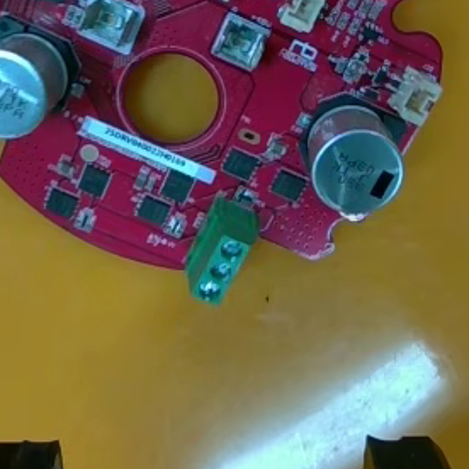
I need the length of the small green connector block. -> approximately 2.0 cm
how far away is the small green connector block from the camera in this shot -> approximately 12.4 cm
